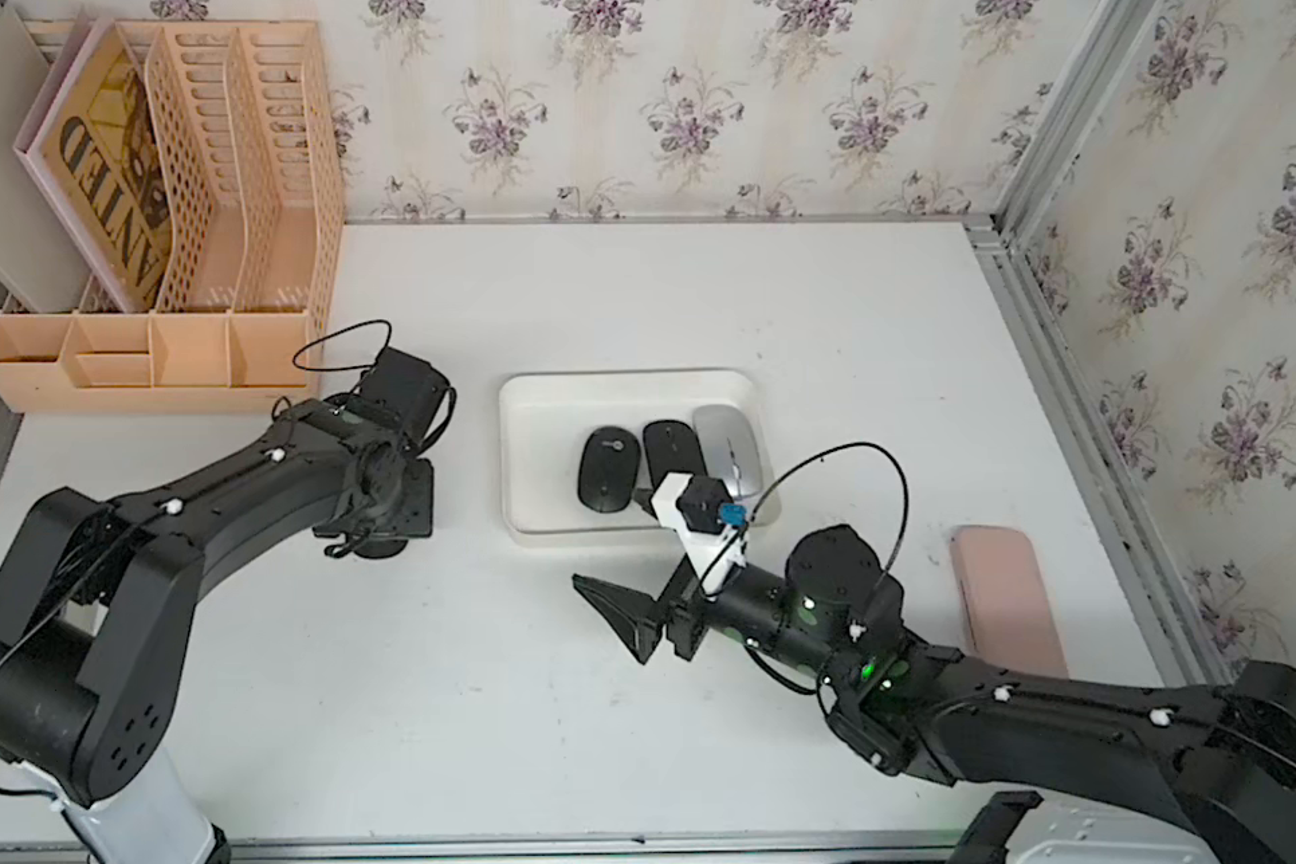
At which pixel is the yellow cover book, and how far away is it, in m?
(98, 150), 0.966 m
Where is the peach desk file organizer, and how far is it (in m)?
(152, 212), 1.066 m
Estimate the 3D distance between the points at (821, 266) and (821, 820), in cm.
63.8
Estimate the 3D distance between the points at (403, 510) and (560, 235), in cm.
51.6
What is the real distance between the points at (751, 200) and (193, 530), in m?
0.922
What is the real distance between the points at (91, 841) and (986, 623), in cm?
74.0
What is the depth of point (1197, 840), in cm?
45.4
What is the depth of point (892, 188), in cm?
124.7
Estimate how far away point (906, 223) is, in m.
1.260
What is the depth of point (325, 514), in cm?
63.5
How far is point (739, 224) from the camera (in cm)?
126.0
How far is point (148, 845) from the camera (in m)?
0.581
